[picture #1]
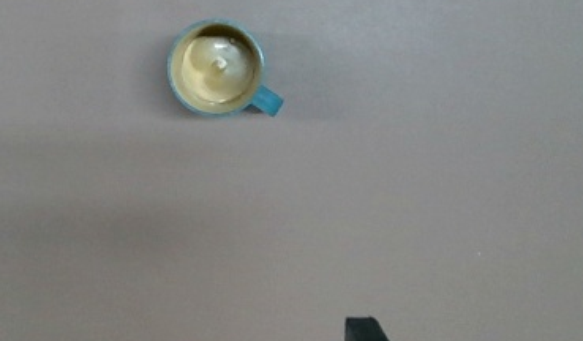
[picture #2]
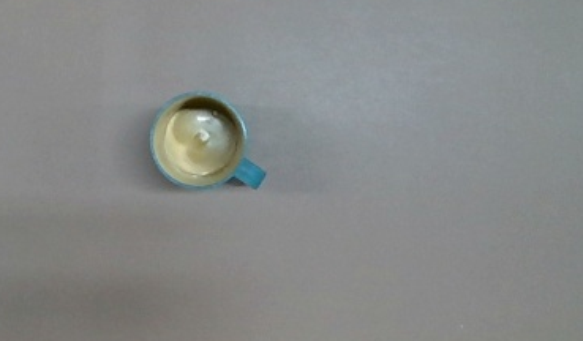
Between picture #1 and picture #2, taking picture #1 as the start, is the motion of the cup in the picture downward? yes
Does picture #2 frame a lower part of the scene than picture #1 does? no
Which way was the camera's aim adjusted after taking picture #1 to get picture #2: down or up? up
